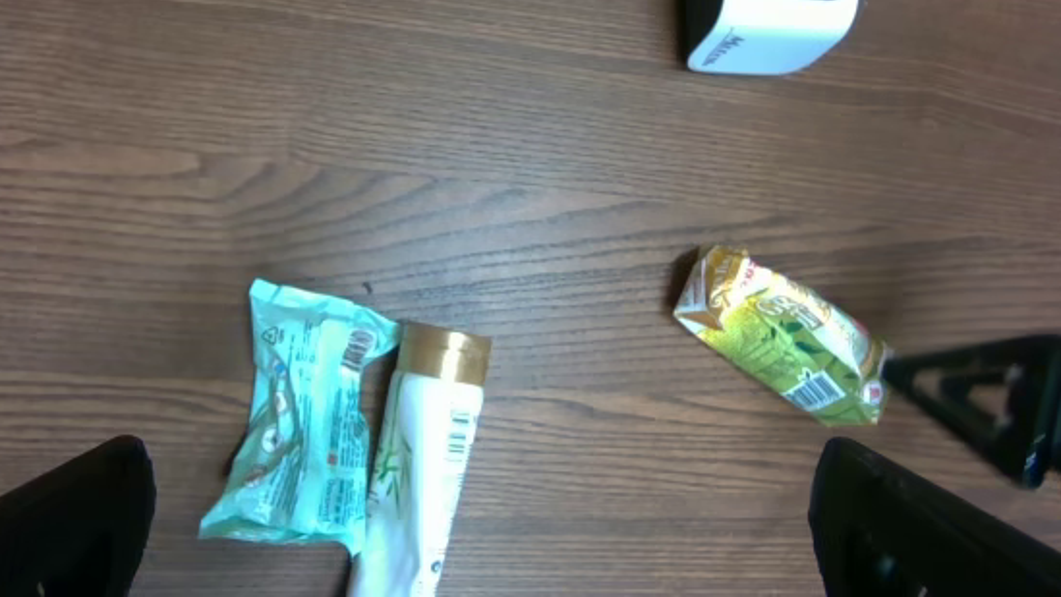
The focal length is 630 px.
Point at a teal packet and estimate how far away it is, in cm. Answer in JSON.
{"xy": [290, 501], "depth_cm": 30.4}
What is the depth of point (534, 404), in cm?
36.6
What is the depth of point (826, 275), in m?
0.41
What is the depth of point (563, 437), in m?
0.37
